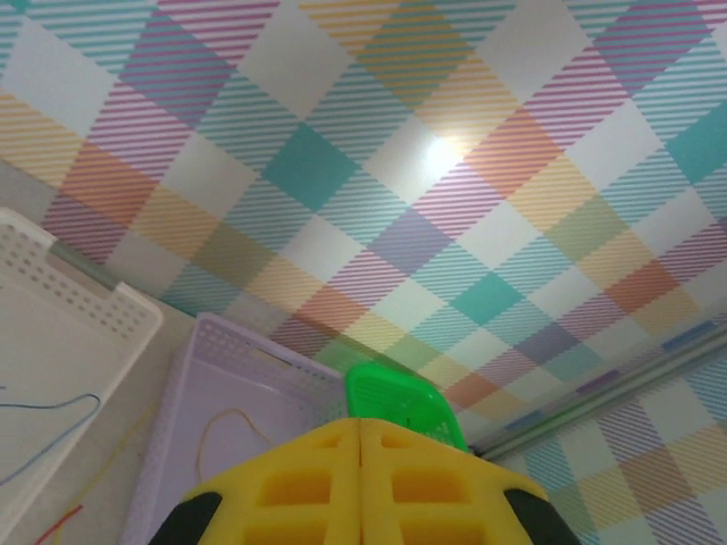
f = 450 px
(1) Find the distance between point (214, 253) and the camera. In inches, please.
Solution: The camera is 24.2 inches from point (214, 253).
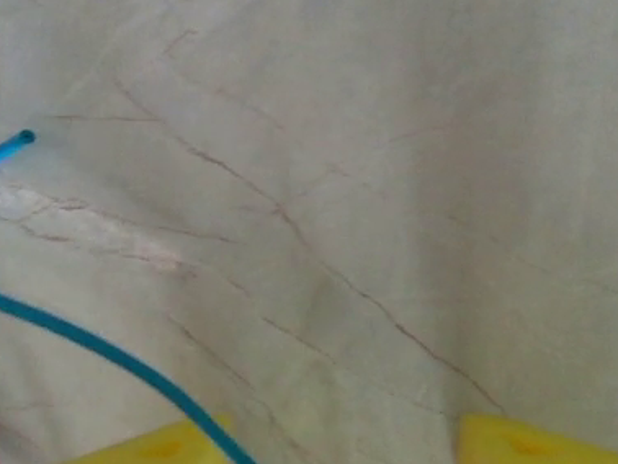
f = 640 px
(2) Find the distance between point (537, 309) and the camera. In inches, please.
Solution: The camera is 3.3 inches from point (537, 309).
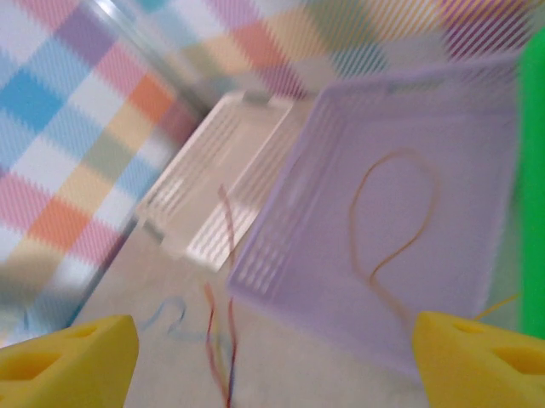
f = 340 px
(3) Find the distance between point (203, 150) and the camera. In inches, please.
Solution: The camera is 26.2 inches from point (203, 150).
